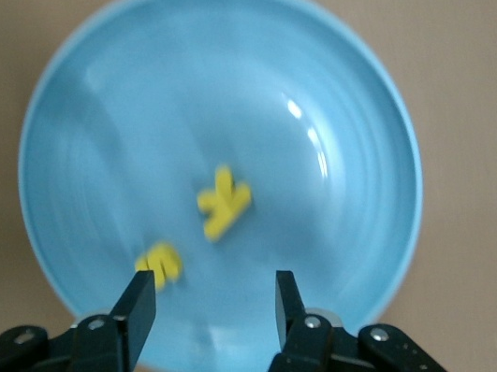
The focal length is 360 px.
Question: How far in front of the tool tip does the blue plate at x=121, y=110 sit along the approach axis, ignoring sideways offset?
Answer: about 36 mm

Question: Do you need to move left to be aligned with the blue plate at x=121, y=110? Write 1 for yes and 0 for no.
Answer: 1

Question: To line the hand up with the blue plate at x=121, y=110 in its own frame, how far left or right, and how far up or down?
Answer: left 51 mm, up 81 mm

